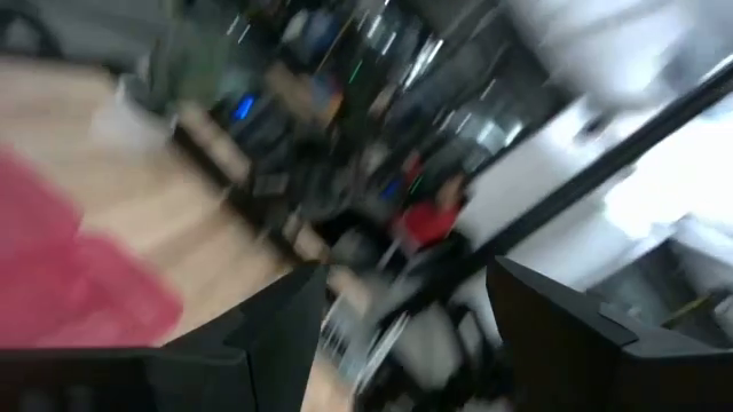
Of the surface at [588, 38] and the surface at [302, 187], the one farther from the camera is the surface at [588, 38].
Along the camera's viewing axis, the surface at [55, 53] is 56 cm out.
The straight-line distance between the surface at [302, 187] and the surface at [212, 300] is 20 cm.
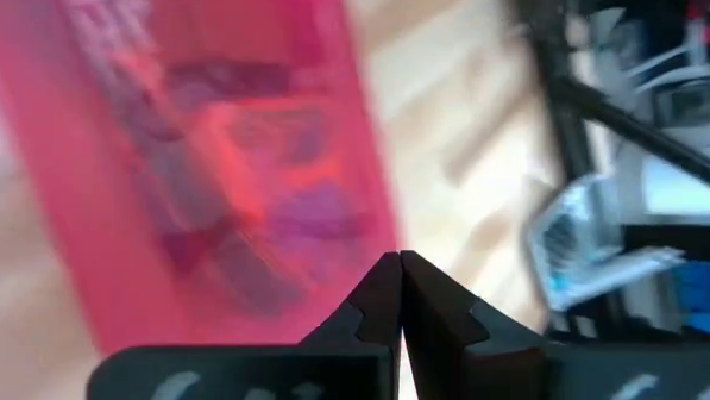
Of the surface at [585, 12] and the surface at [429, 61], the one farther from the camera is the surface at [585, 12].
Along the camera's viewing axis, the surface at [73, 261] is 15 cm out.
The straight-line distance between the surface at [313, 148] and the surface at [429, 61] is 13 cm.
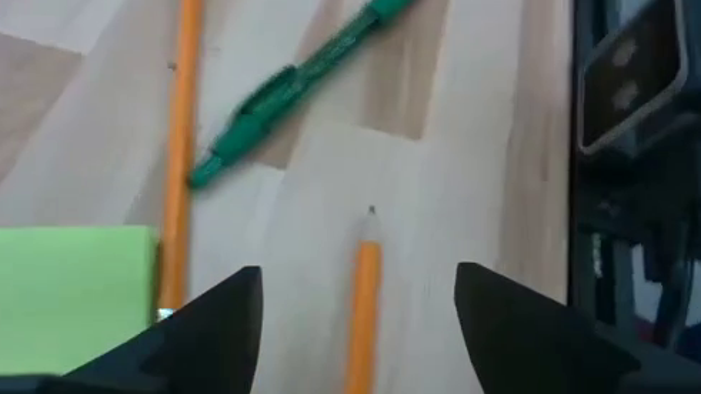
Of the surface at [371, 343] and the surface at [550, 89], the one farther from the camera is the surface at [550, 89].
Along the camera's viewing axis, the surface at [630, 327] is 15 cm out.
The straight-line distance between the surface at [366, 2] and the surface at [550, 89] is 8 cm.
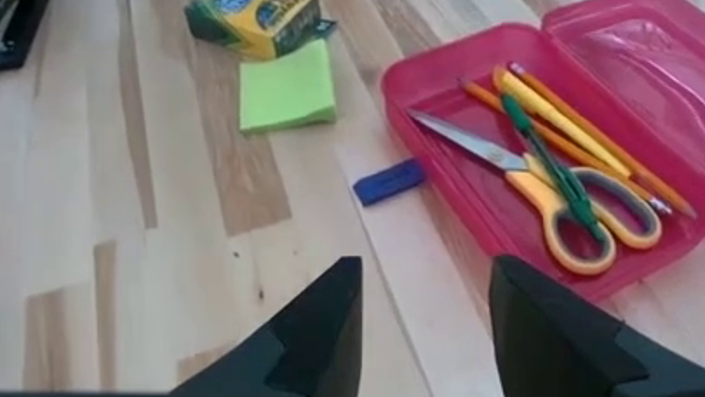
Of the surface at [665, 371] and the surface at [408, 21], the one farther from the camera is the surface at [408, 21].
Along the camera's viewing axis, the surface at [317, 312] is 8 cm out.
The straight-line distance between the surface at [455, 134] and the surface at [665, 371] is 36 cm.
